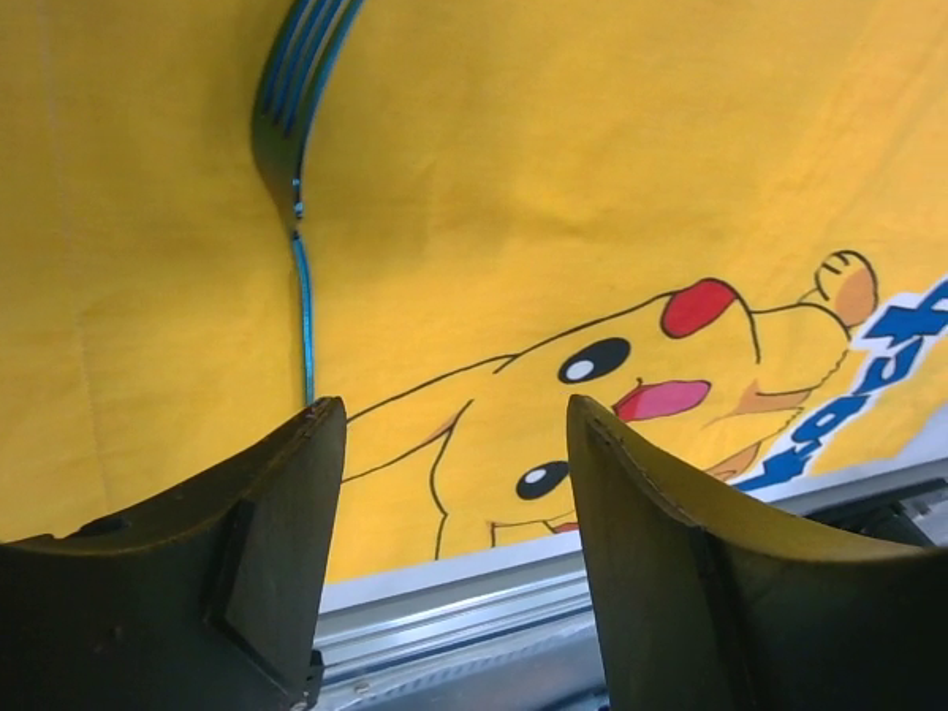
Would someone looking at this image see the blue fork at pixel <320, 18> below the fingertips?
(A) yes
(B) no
B

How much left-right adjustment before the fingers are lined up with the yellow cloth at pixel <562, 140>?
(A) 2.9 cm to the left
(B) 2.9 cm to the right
B

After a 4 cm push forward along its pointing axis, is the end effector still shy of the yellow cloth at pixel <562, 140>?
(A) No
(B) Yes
B

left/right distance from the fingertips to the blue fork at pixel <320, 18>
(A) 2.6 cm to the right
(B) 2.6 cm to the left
B

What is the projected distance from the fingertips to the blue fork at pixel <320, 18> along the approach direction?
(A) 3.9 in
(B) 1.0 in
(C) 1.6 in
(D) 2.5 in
C

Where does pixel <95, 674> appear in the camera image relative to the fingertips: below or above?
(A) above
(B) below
B

